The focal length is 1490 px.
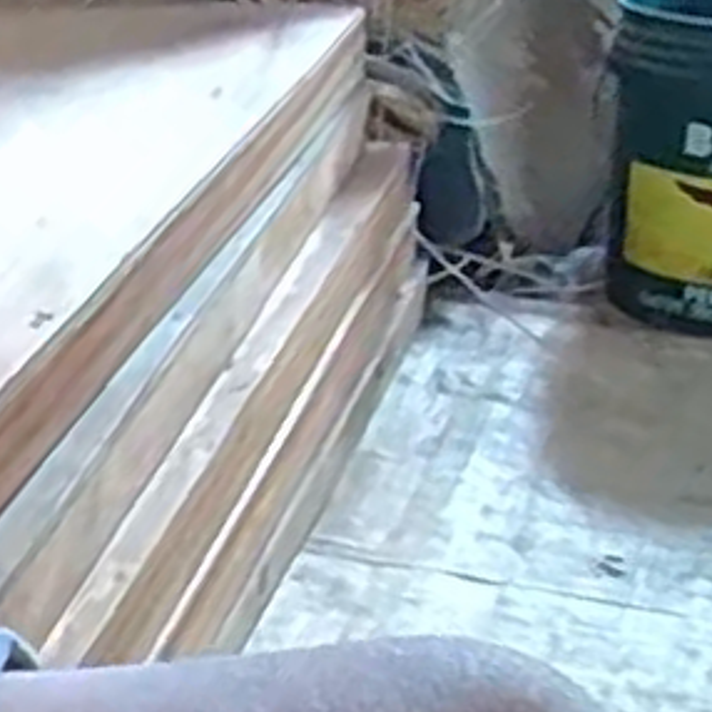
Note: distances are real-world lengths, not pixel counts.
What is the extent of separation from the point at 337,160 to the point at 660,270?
0.505 meters

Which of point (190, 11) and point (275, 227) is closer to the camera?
point (275, 227)

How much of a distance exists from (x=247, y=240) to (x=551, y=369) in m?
0.493

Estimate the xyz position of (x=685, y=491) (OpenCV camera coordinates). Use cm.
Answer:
(28.4, 11.7, 129.2)

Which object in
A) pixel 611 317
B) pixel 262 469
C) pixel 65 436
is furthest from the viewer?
pixel 611 317

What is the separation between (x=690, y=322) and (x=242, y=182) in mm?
716

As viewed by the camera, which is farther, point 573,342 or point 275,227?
point 573,342

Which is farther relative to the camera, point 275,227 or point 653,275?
point 653,275

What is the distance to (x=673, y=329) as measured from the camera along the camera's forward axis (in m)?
1.671

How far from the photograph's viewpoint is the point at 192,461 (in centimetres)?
93.9

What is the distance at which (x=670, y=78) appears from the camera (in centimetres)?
173.4

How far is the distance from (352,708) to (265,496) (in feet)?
2.485

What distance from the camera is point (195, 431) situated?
3.113 feet

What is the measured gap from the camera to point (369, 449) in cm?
131.2

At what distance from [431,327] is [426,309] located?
0.038 m

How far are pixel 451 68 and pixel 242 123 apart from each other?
539 mm

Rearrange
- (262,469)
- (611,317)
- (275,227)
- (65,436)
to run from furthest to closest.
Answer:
1. (611,317)
2. (275,227)
3. (262,469)
4. (65,436)

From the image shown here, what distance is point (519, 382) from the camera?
1490 mm

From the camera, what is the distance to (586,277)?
175.4 cm

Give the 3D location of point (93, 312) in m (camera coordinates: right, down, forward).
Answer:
(-0.146, -0.024, 0.825)

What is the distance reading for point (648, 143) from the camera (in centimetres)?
182.0

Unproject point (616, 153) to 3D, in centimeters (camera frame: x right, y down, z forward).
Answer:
(32.2, -25.1, 187.1)

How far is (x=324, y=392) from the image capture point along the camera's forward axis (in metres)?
1.176
